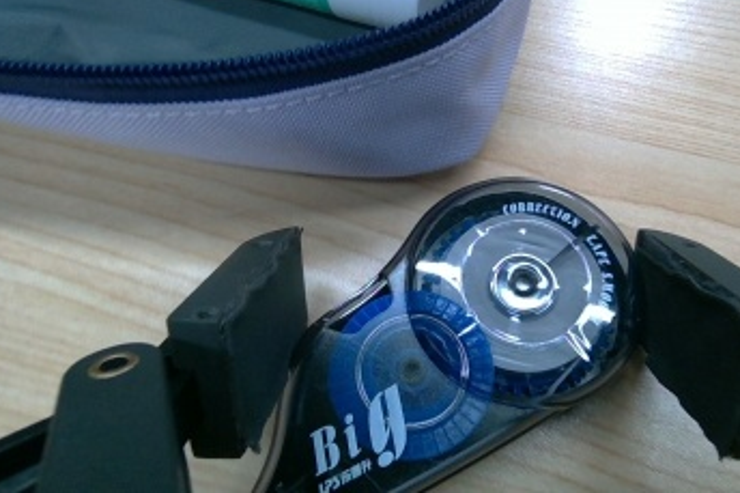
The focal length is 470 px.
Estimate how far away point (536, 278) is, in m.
0.082
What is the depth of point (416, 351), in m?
0.078
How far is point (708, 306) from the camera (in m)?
0.068
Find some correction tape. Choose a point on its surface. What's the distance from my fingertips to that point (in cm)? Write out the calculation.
Where the fingertips would meet: at (465, 270), depth ≈ 11.2 cm
Correction tape: at (478, 336), depth ≈ 7.9 cm
Forward = object depth - fingertip depth = 7.9 - 11.2 = -3.3 cm
Right of the fingertips ≈ -0.1 cm
Down from the fingertips ≈ 0.9 cm
Total distance = √(forward² + right² + down²) = √((-3.3)² + (-0.1)² + 0.9²) = 3.4 cm
